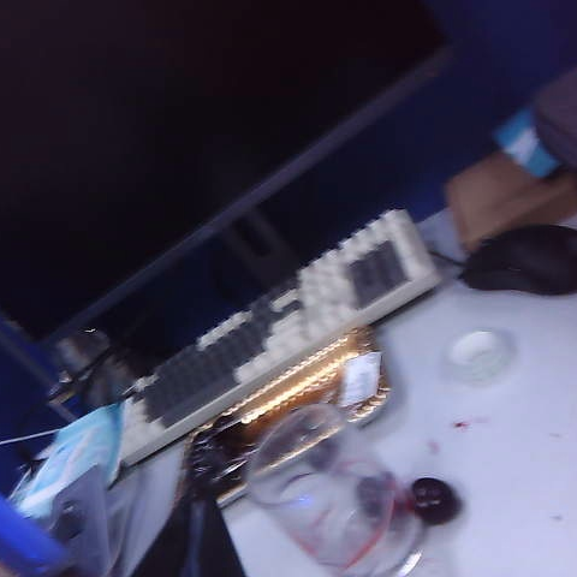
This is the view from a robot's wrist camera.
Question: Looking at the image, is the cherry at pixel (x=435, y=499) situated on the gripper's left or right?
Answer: Easy: right.

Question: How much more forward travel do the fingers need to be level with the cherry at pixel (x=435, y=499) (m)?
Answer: 0.158 metres from the fingertips.

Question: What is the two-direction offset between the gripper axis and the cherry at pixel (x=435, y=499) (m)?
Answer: Move the gripper 0.120 metres right and 0.204 metres down.

